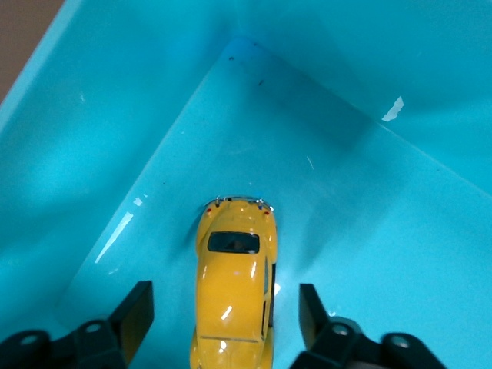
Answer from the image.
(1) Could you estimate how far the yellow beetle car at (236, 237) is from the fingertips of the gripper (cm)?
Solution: 3.4 cm.
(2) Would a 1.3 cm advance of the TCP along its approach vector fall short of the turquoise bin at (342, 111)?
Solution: Yes.
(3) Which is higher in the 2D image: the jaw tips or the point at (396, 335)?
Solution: The jaw tips.
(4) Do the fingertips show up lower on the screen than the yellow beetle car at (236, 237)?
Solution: Yes.
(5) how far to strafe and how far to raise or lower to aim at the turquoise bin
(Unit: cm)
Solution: Right by 6.7 cm; up by 10.2 cm.
